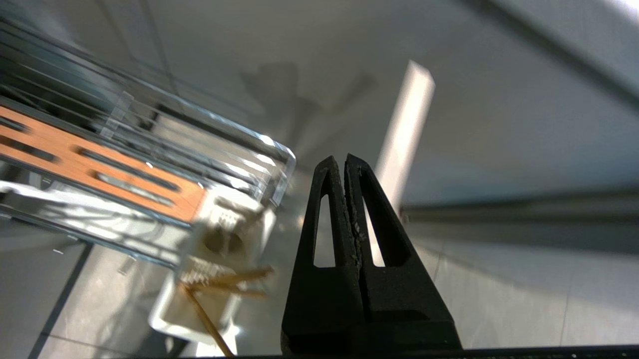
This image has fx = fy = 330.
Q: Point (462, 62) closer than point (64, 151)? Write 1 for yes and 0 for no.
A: 1
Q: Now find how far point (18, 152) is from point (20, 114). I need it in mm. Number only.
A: 46
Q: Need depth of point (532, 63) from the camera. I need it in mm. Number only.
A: 283
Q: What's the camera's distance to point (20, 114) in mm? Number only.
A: 380
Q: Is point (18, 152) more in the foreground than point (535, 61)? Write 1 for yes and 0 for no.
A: 0
